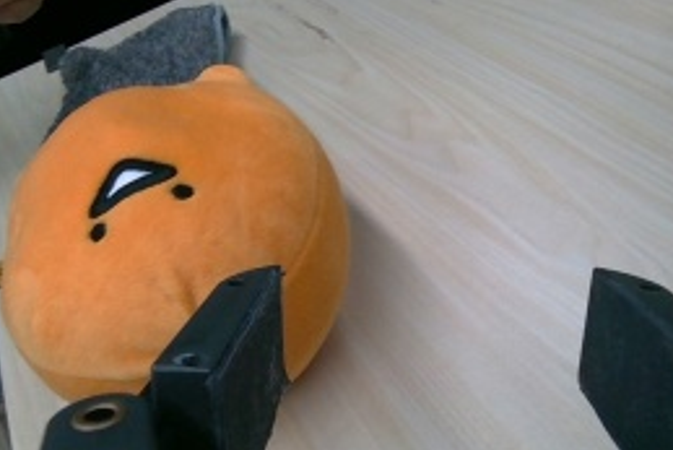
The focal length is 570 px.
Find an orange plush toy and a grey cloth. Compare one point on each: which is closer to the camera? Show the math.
Orange plush toy: at (177, 193), depth ~ 16.3 cm
Grey cloth: at (183, 45), depth ~ 37.4 cm
Comparison: 16.3 < 37.4
Answer: orange plush toy
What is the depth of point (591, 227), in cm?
24.8
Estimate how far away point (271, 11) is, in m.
0.468
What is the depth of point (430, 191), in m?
0.286
